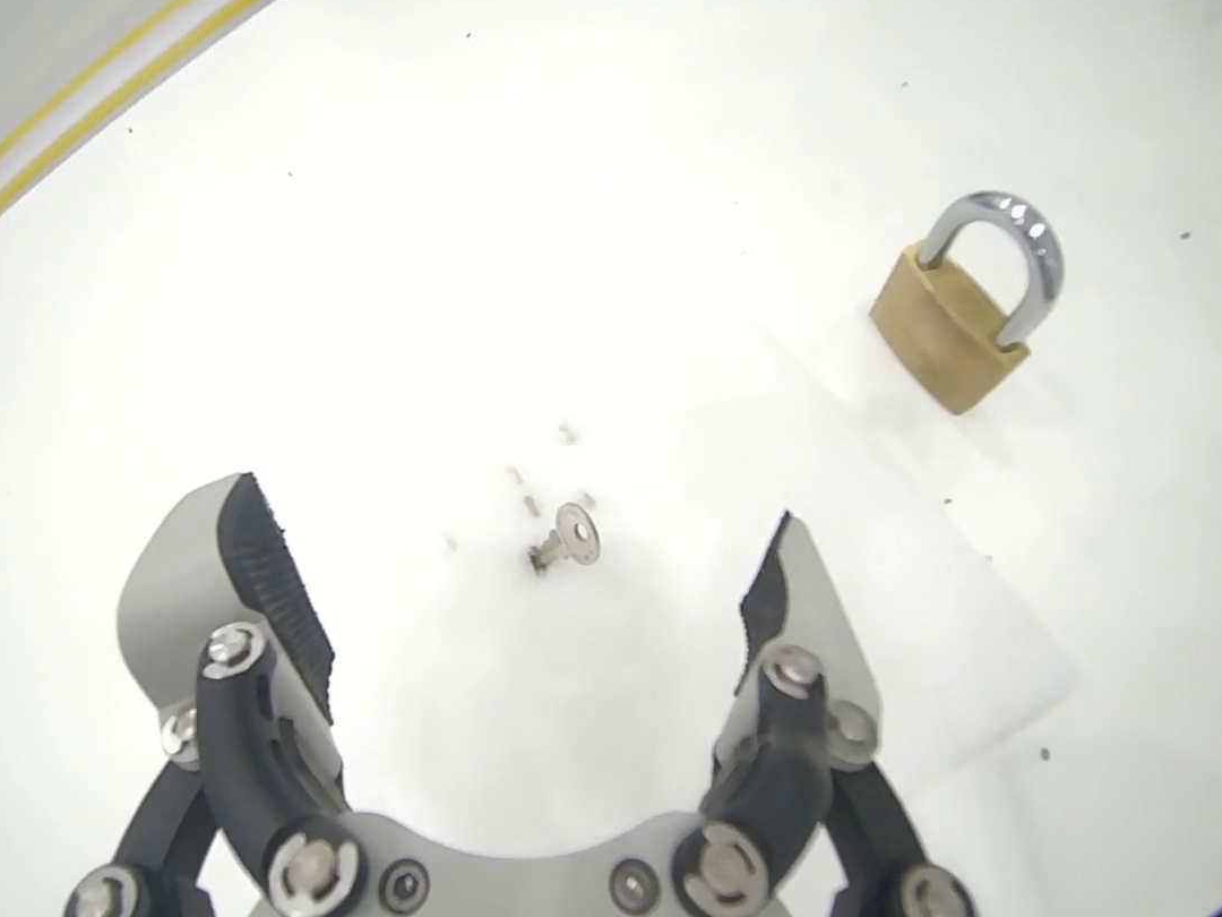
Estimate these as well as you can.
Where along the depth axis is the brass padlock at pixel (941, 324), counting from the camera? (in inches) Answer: 5.7 inches
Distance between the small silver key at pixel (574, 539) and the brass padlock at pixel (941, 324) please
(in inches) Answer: 4.9 inches
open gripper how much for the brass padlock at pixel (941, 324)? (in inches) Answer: 1.5 inches
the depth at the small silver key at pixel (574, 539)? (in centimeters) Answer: 18.1 centimeters
